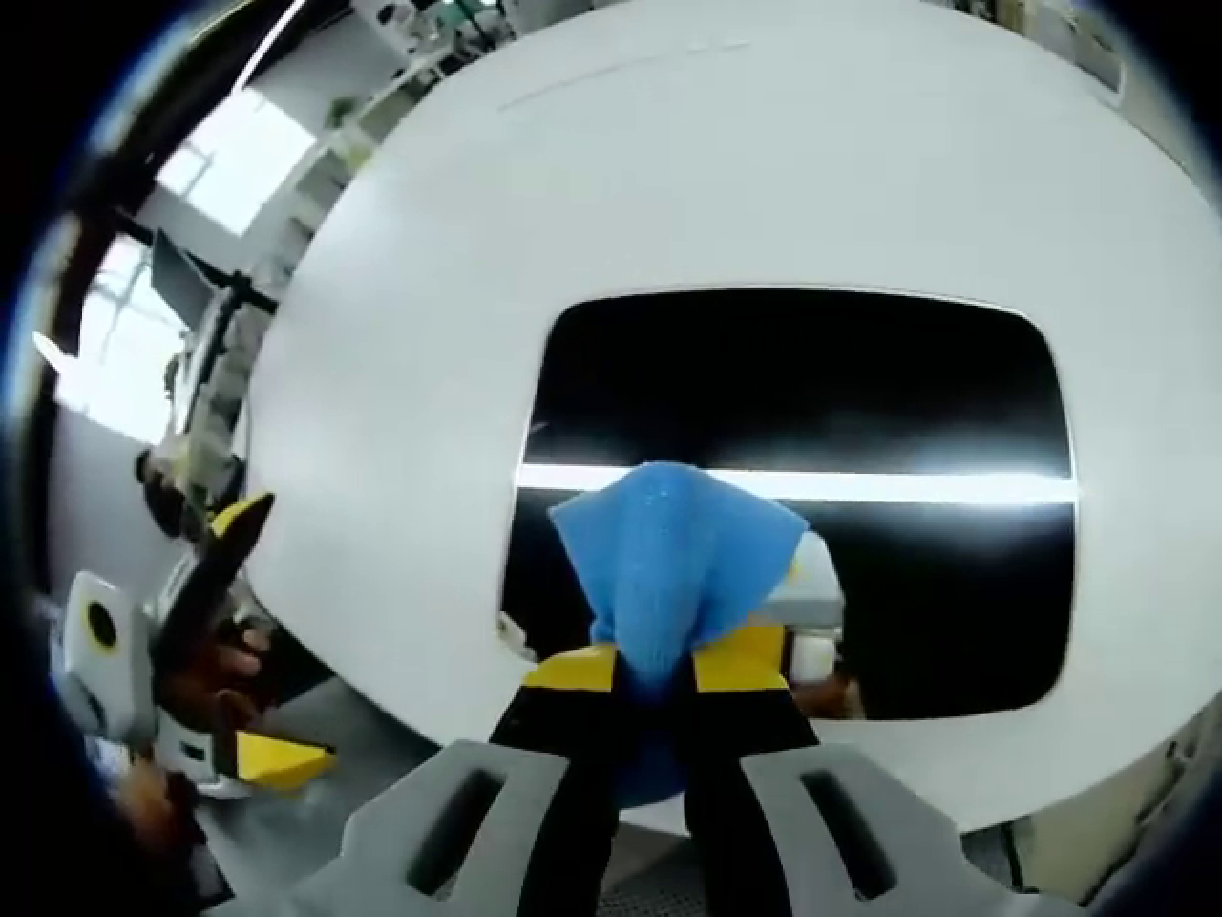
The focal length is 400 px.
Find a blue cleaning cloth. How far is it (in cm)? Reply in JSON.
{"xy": [673, 554], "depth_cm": 10.0}
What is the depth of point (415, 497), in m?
0.19
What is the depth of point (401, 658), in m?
0.17
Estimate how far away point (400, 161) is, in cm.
39.9
